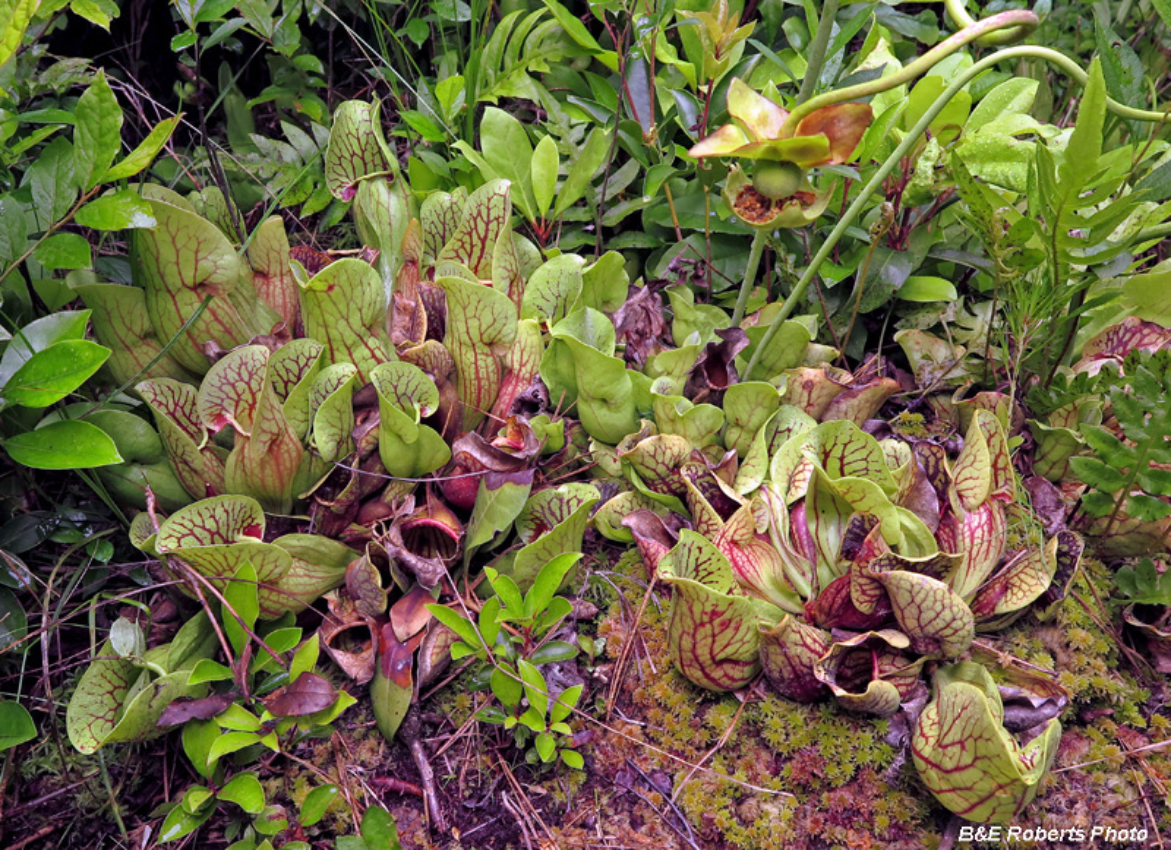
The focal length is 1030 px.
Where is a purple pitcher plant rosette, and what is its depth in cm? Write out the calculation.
Position in the image: (864, 585)
Opposite edges: (684, 489), (1057, 726)
Span in the image = √((1057 − 684)² + (726 − 489)²) = 442 px
True span ≈ 19.6 cm
Depth = focal length × true span ÷ span in the image = 1030 × 19.6 ÷ 442 = 45.7 cm
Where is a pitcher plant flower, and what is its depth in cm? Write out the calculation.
Position in the image: (780, 155)
Opposite edges: (728, 179), (873, 116)
Span in the image = √((873 − 728)² + (179 − 116)²) = 158 px
True span ≈ 6.2 cm
Depth = focal length × true span ÷ span in the image = 1030 × 6.2 ÷ 158 = 40.4 cm
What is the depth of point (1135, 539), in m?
0.49
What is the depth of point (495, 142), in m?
0.58
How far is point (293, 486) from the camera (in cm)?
50.0
